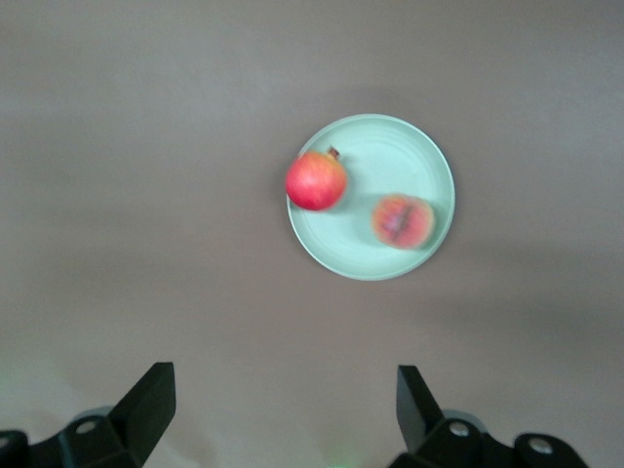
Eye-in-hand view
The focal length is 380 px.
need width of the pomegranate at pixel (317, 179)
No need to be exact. 8 centimetres
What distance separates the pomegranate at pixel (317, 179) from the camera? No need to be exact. 48 centimetres
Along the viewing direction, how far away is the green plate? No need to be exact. 52 centimetres
